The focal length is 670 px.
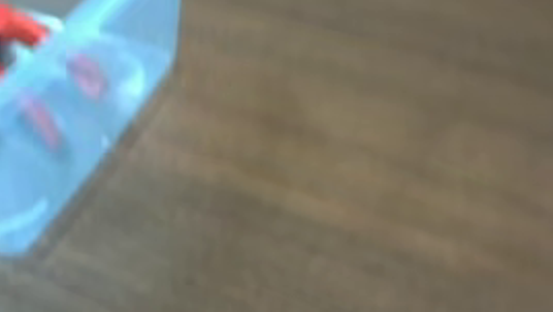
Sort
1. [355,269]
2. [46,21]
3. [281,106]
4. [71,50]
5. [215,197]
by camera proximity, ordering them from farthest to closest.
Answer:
[46,21] > [281,106] > [215,197] > [355,269] > [71,50]

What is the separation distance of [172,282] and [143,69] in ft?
0.377

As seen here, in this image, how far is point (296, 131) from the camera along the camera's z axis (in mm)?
357

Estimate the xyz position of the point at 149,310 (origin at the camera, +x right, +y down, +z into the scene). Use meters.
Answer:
(-0.052, 0.063, 0.273)

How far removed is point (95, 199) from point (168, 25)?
103 millimetres

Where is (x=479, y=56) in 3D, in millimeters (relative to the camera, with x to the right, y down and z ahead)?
(124, -62, 421)

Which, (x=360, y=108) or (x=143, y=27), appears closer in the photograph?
(x=143, y=27)

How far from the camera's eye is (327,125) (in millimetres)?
364

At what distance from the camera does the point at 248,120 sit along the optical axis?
360 mm

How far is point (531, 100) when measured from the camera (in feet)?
1.297

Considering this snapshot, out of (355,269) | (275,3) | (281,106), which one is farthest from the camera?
(275,3)

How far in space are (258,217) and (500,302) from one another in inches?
4.32

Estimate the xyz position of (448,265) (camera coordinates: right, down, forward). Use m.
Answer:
(0.075, 0.048, 0.305)

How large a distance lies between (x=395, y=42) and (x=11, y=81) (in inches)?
10.49

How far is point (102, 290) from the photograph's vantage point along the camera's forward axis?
0.278 metres

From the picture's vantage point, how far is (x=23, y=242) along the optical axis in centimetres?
28.5

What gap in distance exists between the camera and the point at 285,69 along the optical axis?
0.395m

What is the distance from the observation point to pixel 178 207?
312 millimetres

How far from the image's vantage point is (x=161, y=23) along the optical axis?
13.33 inches

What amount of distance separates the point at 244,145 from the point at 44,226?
0.108 metres

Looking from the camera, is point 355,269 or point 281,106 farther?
point 281,106

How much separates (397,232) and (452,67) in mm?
140

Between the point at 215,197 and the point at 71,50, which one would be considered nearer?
the point at 71,50
